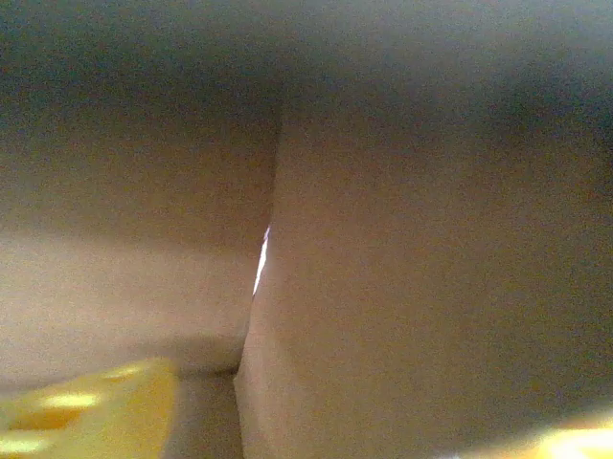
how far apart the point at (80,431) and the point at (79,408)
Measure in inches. roughly 0.6 in
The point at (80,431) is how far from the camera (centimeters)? roughly 5.9 cm
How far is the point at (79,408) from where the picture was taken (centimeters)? roughly 7.1 cm
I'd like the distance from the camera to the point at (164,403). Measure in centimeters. roughly 8.3 cm
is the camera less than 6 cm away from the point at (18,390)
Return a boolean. false
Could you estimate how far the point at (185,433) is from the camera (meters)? roughly 0.138 m
